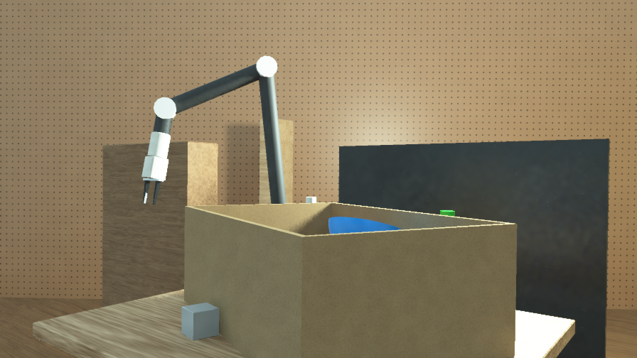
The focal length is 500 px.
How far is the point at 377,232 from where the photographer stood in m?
0.688

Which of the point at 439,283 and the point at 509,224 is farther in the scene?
the point at 509,224

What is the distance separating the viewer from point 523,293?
1435 mm

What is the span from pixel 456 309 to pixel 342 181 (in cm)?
108.0

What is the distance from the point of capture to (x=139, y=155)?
87.30 inches

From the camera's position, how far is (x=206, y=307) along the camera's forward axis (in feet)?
2.996

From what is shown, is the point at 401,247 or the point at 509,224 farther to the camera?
the point at 509,224

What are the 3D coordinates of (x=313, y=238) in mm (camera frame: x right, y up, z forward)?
(-6, -76, 639)

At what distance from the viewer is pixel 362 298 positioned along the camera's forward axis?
0.678m

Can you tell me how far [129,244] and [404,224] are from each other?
1.614 meters

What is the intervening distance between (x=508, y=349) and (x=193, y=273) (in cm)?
65.3

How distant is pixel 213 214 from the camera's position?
3.149ft

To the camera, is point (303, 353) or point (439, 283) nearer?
point (303, 353)

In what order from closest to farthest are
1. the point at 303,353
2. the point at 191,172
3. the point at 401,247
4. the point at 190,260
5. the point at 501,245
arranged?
1. the point at 303,353
2. the point at 401,247
3. the point at 501,245
4. the point at 190,260
5. the point at 191,172

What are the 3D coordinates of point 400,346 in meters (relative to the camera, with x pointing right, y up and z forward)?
(0.117, -0.239, 0.711)

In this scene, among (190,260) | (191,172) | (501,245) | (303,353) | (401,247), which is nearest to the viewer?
(303,353)

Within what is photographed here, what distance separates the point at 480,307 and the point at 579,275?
722mm

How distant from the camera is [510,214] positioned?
1456mm

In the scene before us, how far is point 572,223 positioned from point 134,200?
1.762 metres

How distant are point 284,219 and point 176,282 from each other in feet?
3.256

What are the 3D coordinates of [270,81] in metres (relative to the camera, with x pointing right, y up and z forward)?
(-0.137, 0.280, 1.424)

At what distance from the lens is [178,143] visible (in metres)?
2.048

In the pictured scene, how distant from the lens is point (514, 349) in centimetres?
82.7
